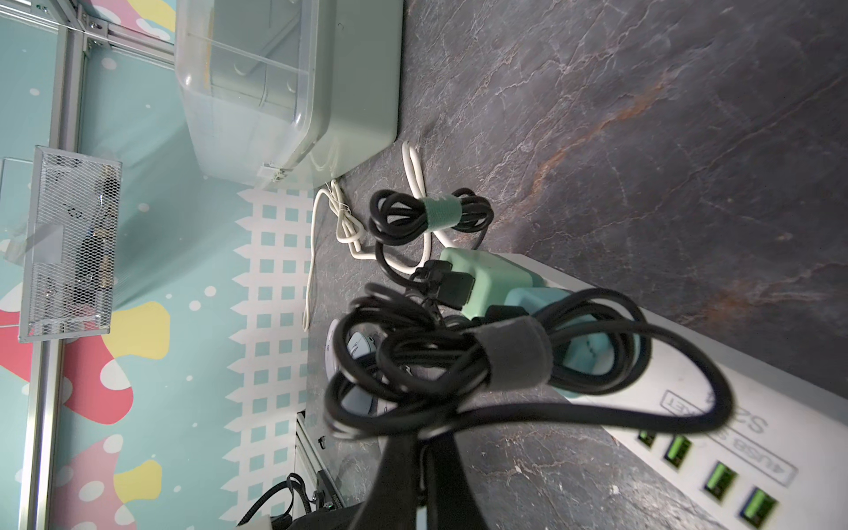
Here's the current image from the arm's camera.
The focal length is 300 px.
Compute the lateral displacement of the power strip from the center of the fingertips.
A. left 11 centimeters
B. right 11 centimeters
B.
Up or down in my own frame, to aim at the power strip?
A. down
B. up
A.
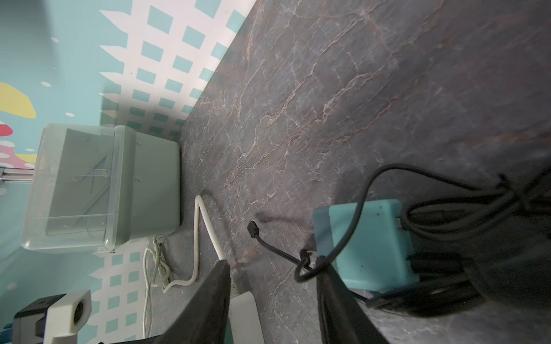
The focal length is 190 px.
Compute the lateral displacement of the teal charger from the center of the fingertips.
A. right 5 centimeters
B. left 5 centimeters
A.
